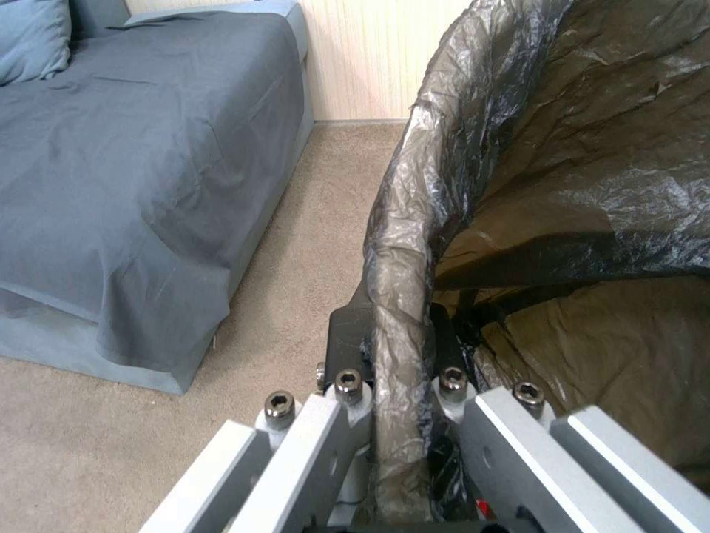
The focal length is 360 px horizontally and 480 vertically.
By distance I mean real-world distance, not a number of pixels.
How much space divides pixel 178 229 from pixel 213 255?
7.8cm

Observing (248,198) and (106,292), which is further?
(248,198)

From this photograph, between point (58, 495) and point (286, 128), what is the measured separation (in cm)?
69.4

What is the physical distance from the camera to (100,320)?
487 mm

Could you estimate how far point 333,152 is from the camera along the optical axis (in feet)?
3.49

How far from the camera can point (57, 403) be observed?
699 mm

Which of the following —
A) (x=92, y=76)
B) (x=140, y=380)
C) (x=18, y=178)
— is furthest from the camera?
(x=92, y=76)

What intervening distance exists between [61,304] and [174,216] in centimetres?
17.8

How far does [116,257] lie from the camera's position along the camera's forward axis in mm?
474

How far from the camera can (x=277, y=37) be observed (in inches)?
33.47

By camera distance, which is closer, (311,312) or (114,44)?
(311,312)

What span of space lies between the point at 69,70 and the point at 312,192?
595 mm

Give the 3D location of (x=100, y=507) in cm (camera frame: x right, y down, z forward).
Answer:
(-41.2, 28.9, 58.3)

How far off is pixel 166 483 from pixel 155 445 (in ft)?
0.21

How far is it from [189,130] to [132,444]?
424mm

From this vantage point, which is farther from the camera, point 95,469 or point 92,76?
point 92,76

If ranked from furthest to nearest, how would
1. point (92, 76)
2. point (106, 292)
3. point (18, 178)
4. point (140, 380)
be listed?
point (92, 76) > point (140, 380) > point (18, 178) > point (106, 292)

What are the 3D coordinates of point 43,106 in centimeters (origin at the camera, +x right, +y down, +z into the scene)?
(-63.7, -25.0, 73.5)

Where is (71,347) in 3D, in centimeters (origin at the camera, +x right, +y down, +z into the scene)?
(-51.1, 10.5, 64.8)

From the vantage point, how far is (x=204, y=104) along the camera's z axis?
655mm

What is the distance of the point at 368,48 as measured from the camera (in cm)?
98.9

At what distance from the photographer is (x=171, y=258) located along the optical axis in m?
0.53

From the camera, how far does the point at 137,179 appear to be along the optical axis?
1.745 feet
